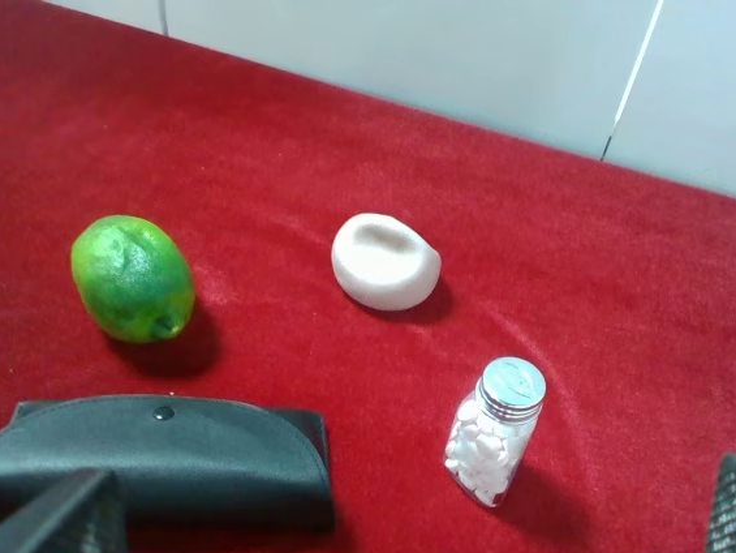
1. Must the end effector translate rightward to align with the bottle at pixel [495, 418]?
Yep.
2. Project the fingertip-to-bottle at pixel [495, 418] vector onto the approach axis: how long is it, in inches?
9.1 inches.
